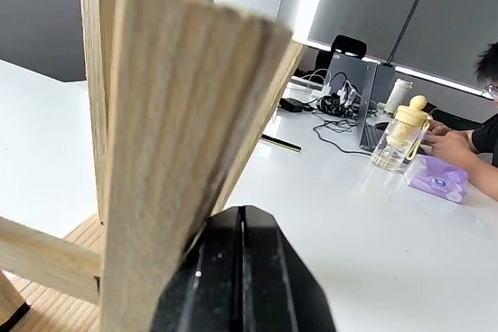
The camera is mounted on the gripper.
Q1. Quick one: is the bottle at column 398, row 145 under 5 centimetres wide?
Options: No | Yes
A1. No

Q2. How far is the purple tissue box at column 430, row 175 located from the bottle at column 398, row 145?
Options: 3 centimetres | 11 centimetres | 5 centimetres | 7 centimetres
A2. 11 centimetres

